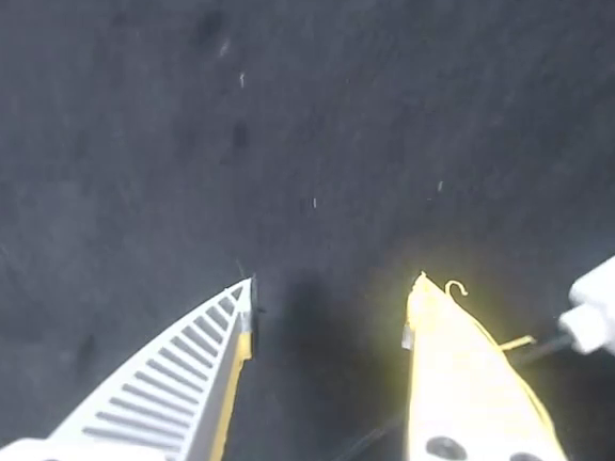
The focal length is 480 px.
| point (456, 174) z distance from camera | 13.1 cm |
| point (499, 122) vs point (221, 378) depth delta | 3.6 cm |
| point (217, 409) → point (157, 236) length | 6.1 cm |
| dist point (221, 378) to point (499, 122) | 9.6 cm |
